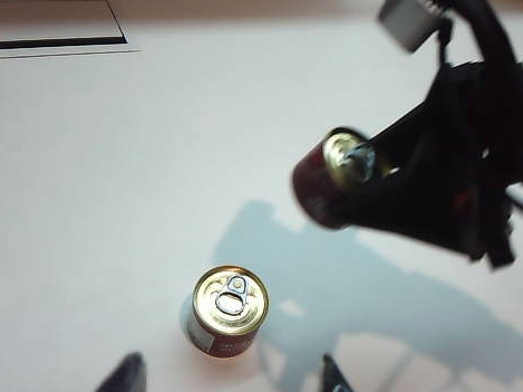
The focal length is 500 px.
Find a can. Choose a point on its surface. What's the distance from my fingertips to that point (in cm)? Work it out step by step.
Where the fingertips would meet: at (231, 374), depth ≈ 9.5 cm
Can: at (230, 297), depth ≈ 35.5 cm
Ahead = object depth - fingertip depth = 35.5 - 9.5 = 26.0 cm
Right of the fingertips ≈ -2.6 cm
Down from the fingertips ≈ 5.1 cm
Distance = √(ahead² + right² + down²) = √(26.0² + (-2.6)² + 5.1²) = 26.6 cm
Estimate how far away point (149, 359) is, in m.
0.351
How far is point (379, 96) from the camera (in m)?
0.647
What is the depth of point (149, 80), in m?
0.553
